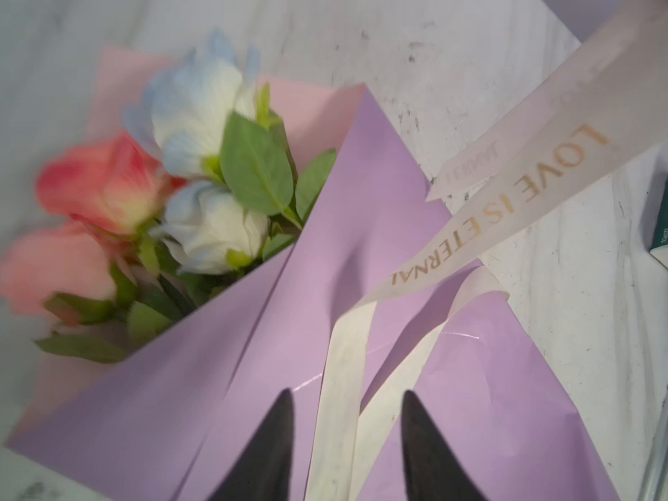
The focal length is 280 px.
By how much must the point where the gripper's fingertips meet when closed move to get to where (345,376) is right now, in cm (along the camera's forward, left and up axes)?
(8.6, -0.3, -2.5)

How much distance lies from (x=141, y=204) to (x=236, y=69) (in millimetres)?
94

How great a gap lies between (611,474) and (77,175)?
475mm

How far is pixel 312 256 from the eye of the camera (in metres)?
0.18

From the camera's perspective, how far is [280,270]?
178mm

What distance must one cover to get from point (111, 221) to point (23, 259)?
4.0 cm

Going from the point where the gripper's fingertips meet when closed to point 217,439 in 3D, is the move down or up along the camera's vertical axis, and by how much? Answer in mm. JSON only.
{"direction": "down", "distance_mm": 43}

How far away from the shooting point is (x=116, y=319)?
0.18 meters

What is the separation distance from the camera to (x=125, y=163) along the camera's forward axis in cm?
16.8

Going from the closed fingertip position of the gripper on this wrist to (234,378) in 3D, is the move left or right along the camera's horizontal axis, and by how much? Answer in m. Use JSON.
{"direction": "left", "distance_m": 0.058}

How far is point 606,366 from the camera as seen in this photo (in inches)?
10.95

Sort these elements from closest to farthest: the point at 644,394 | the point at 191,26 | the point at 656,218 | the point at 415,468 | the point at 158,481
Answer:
the point at 415,468
the point at 158,481
the point at 191,26
the point at 644,394
the point at 656,218

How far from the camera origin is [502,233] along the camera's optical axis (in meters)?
0.10

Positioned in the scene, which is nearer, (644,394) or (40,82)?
(40,82)

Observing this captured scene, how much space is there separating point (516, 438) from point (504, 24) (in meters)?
0.44

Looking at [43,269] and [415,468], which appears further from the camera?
[43,269]

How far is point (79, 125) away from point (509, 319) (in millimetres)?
369

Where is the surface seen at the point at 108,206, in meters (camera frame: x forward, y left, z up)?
(0.171, 0.130, 0.024)

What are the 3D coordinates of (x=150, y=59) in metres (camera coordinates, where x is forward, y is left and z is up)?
(0.240, 0.151, 0.148)

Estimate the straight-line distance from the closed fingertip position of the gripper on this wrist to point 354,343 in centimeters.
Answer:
9.2

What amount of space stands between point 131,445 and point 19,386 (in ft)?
0.32

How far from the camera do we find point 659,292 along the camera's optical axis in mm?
315

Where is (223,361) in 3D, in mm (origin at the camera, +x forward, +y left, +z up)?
(159, 60, -57)

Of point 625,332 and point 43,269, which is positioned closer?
point 43,269

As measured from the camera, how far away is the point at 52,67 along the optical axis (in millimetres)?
222

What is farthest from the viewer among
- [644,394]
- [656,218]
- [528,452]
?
[656,218]

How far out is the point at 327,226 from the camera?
0.625 feet
